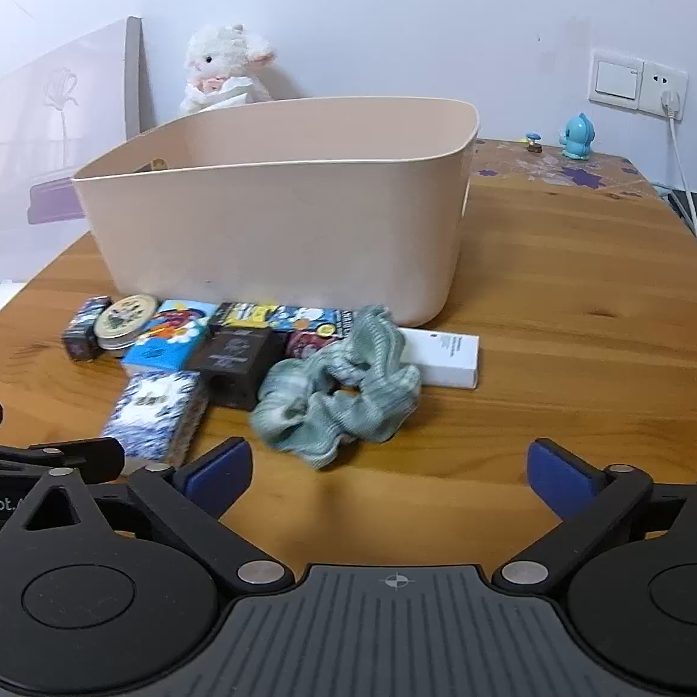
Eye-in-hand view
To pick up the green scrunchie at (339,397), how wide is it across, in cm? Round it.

I'd say 5 cm.

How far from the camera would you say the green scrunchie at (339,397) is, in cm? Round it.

It's about 22 cm away.

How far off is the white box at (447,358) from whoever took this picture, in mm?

247 mm from the camera.

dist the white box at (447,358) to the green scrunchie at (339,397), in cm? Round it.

Somewhere around 7 cm.

